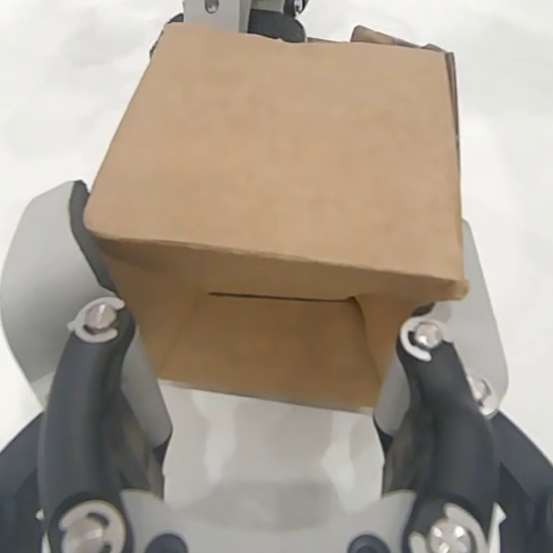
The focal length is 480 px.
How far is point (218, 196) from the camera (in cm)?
10.6
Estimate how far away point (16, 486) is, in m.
0.078
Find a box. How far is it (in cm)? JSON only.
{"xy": [275, 212], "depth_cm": 10.4}
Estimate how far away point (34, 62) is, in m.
0.268
